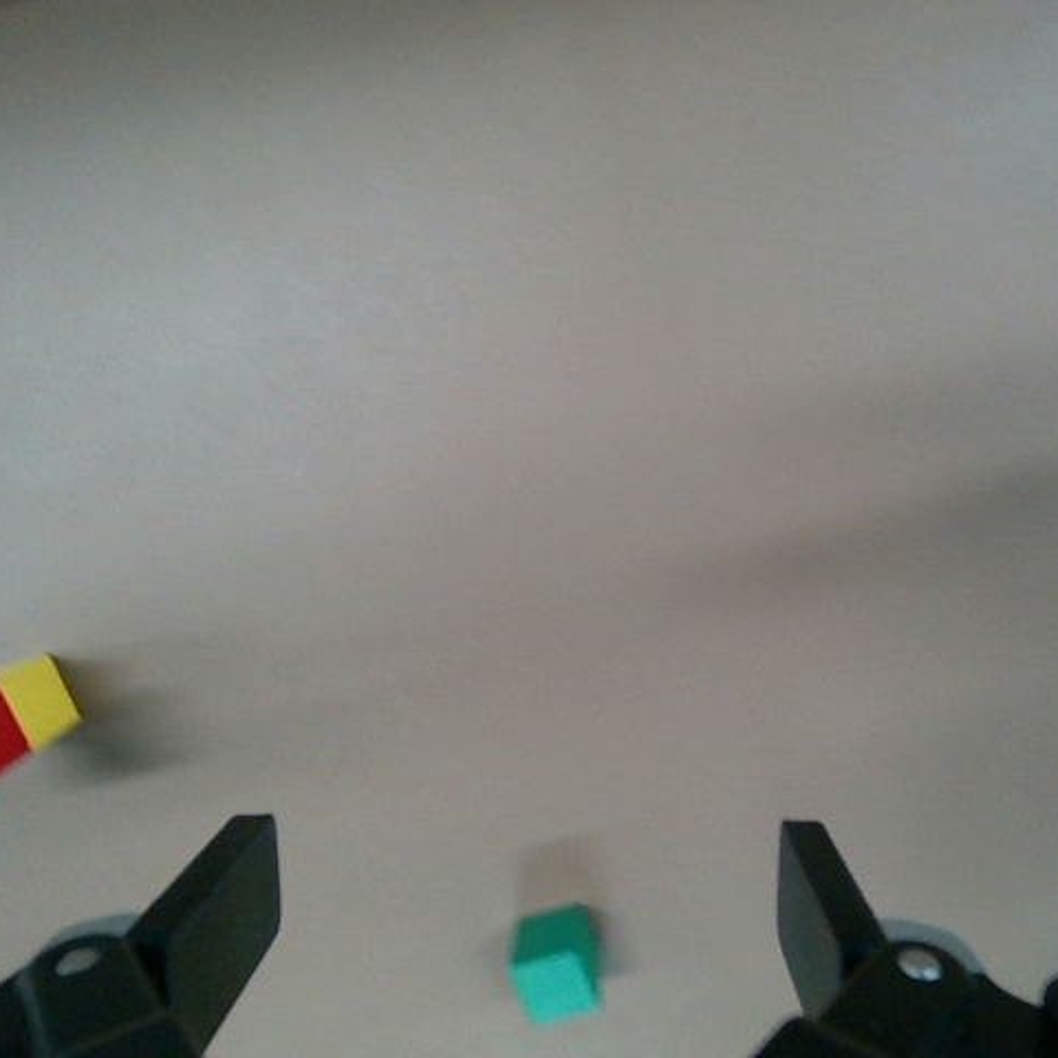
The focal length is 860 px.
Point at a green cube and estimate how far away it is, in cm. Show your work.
Pixel: (556, 946)
Edge pixels: (510, 976), (598, 955)
Span in pixels = √((598 − 510)² + (976 − 955)²) = 90 px
Physical span ≈ 6.2 cm
Depth = focal length × physical span ÷ span in pixels = 860 × 6.2 ÷ 90 = 59.2 cm
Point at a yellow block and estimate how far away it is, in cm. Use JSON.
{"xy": [31, 684], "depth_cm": 54.4}
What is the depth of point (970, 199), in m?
0.48
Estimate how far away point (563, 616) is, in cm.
55.0
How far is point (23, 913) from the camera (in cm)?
61.9
